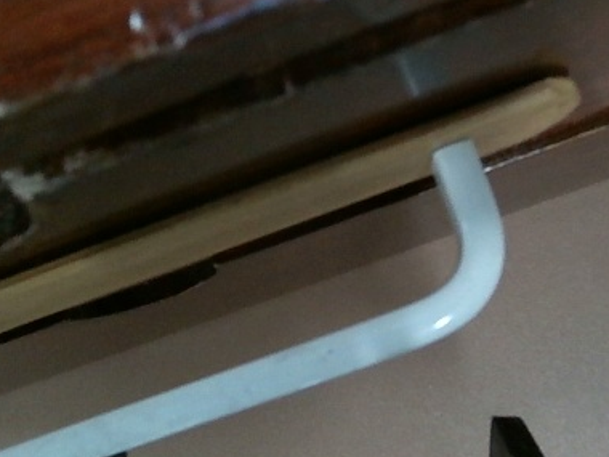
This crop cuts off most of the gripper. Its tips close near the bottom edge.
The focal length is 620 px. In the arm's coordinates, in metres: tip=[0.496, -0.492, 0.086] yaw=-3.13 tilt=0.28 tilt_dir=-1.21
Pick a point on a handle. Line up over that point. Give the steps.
Handle: at (310, 361)
Where the gripper would land: (346, 404)
Error right in the image ≈ 0.011 m (measured in the arm's xy plane; from this camera angle, the point appears left of the landing spot)
Error up in the image ≈ 0.026 m
Image right, in the arm's axes = (cos(yaw), sin(yaw)) = (cos(-3.13), sin(-3.13)) = (-1.000, -0.012)
Image up, in the arm's axes = (-sin(yaw), cos(yaw)) = (0.012, -1.000)
Move = error right × image right + error up × image up = 0.011 × (-1.000, -0.012) + 0.026 × (0.012, -1.000) = (-0.011, -0.026) m
New position = tip + move = (0.496, -0.492) + (-0.011, -0.026) = (0.485, -0.518) m
Distance to move = √((-0.011)² + (-0.026)²) = 0.028 m
Lined up to begin with (within 0.02 m)? 0.028 ≥ 0.02, so no
